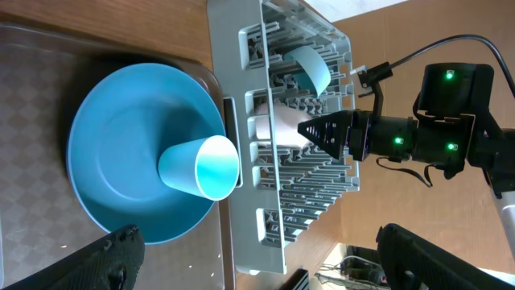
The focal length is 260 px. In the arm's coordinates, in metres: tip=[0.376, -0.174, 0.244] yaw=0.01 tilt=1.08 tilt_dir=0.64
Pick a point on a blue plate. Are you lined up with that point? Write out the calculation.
Blue plate: at (149, 111)
Spot straight below the gripper: (25, 194)
Offset right in the picture ≈ 0.115 m
Offset up in the picture ≈ 0.097 m
Picture right, in the arm's axes = (cos(yaw), sin(yaw)) = (cos(0.01), sin(0.01)) = (1.000, 0.010)
Picture up, in the arm's axes = (-sin(yaw), cos(yaw)) = (-0.010, 1.000)
Move = offset right × picture right + offset up × picture up = 0.115 × (1.000, 0.010) + 0.097 × (-0.010, 1.000) = (0.114, 0.098) m
Goal = tip + move = (0.376, -0.174) + (0.114, 0.098) = (0.490, -0.076) m
Distance to move = √(0.114² + 0.098²) = 0.150 m
Lined up (within 0.02 m)? 0.150 ≥ 0.02, so no
